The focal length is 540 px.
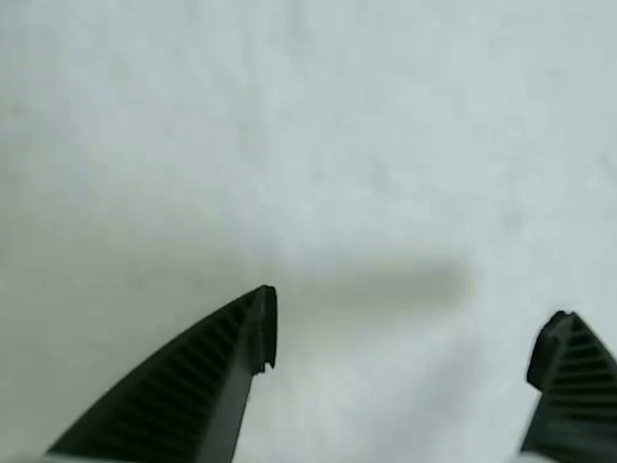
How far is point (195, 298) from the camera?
0.141 meters

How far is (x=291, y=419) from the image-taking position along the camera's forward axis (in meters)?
0.147

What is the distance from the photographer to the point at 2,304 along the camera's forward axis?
138 mm

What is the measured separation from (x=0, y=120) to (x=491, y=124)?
0.124 meters

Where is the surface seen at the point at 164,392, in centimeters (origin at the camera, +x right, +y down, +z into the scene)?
(-2.5, 2.8, 9.4)

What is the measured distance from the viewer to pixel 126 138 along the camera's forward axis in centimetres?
13.5

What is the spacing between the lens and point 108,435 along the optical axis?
3.33 inches

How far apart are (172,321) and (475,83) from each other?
10.0 cm

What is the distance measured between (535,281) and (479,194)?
29mm

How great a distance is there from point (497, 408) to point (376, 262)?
0.175ft

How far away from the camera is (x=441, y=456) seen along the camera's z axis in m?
0.152

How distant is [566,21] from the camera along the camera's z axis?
0.458 feet

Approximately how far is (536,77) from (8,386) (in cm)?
15.9

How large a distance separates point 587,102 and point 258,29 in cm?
8.7

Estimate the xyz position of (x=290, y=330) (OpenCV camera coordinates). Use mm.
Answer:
(-5, 27, 144)

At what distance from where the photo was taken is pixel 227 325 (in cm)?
11.5

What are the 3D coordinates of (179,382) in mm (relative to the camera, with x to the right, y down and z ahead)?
(-23, 27, 97)

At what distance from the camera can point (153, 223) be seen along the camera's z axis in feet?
0.453
